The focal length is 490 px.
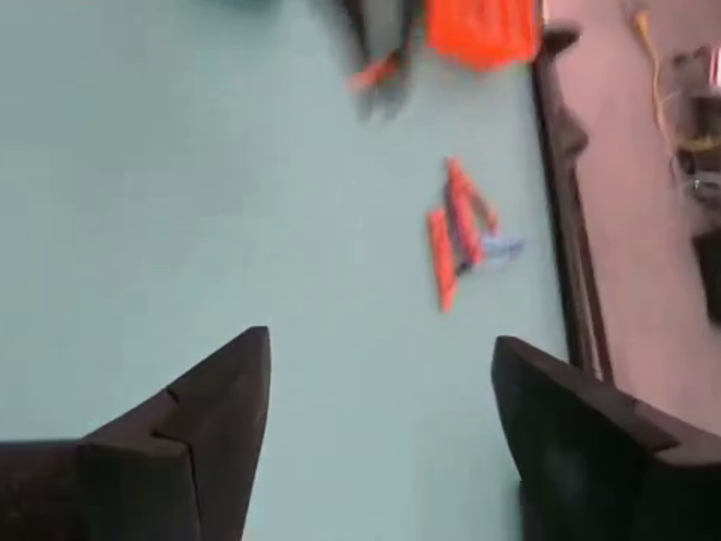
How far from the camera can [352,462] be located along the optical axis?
371 millimetres

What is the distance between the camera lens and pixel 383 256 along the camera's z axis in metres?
0.428

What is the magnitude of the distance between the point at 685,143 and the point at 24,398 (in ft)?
9.771

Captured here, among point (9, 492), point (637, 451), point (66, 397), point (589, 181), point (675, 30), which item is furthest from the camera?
point (675, 30)

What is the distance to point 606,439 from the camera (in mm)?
72

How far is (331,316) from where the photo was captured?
389 mm

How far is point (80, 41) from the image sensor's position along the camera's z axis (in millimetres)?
334

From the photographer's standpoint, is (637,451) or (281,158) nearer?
(637,451)

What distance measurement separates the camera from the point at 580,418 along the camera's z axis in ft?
0.254

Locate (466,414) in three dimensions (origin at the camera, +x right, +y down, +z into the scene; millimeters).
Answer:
(93, 127, 435)

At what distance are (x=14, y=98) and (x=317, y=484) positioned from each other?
33.2 cm

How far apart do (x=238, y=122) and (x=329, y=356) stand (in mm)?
199

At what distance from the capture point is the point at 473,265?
47.2cm

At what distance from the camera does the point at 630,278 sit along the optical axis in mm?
2012

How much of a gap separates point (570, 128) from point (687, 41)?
113.44 inches

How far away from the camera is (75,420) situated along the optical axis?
28.5 cm

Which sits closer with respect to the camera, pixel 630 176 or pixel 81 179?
pixel 81 179

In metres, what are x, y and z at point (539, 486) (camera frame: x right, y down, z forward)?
(0.032, 0.039, 0.089)

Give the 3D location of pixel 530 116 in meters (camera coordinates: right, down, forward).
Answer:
(0.199, -0.180, 0.577)

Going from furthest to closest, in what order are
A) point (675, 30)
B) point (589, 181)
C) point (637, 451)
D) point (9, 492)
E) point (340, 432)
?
point (675, 30)
point (589, 181)
point (340, 432)
point (637, 451)
point (9, 492)

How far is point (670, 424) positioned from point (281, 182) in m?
0.352

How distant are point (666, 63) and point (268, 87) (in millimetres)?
2888

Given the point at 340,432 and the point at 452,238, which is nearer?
the point at 340,432
